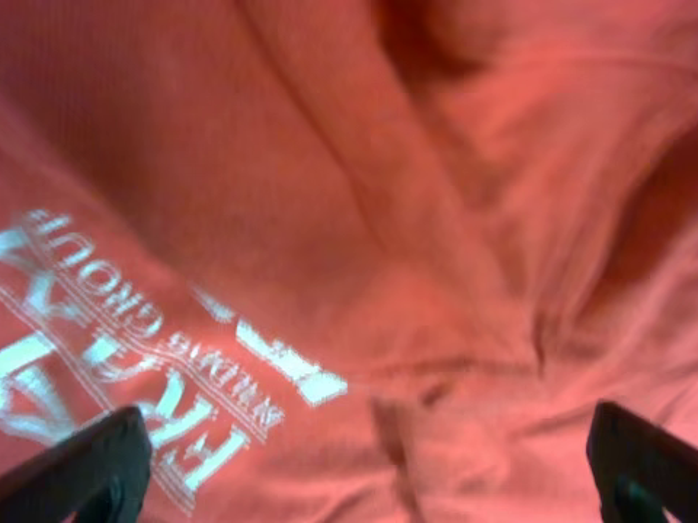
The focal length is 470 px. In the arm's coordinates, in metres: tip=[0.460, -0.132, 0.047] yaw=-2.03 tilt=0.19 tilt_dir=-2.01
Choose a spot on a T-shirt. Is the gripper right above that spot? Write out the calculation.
T-shirt: pixel (356, 230)
Spot straight below the gripper: (335, 293)
Error right in the picture: about 0.007 m
Error up in the picture: about 0.020 m
Picture right, in the arm's axes = (cos(yaw), sin(yaw)) = (cos(-2.03), sin(-2.03)) = (-0.443, -0.896)
Picture up, in the arm's axes = (-sin(yaw), cos(yaw)) = (0.896, -0.443)
Move = error right * picture right + error up * picture up = 0.007 * (-0.443, -0.896) + 0.020 * (0.896, -0.443) = (0.015, -0.015) m
New position = tip + move = (0.460, -0.132) + (0.015, -0.015) = (0.475, -0.147) m
Length of the move = sqrt(0.015^2 + (-0.015)^2) = 0.021 m
Lined up (within 0.02 m)? 0.021 >= 0.02, so no
